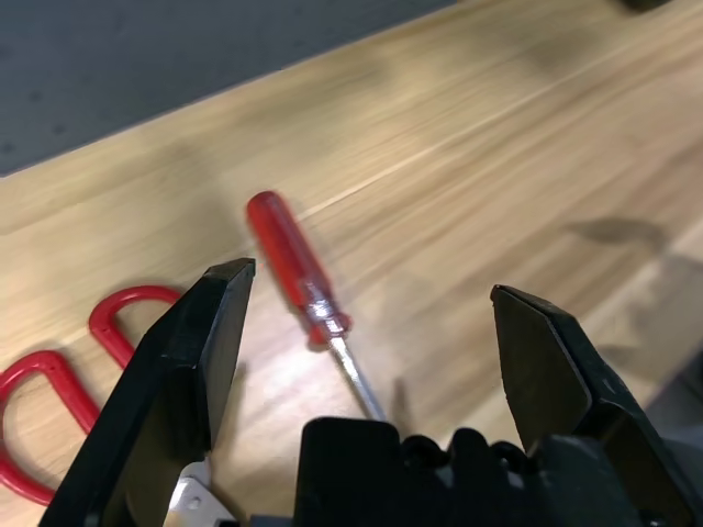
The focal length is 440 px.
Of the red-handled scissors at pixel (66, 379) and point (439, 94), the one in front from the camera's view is the red-handled scissors at pixel (66, 379).
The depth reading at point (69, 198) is 9.5 inches.
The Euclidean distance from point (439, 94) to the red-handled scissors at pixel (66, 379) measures 10.8 inches.
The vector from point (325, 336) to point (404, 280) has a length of 2.2 inches.
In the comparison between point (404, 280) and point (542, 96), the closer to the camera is point (404, 280).
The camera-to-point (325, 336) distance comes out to 8.5 inches.
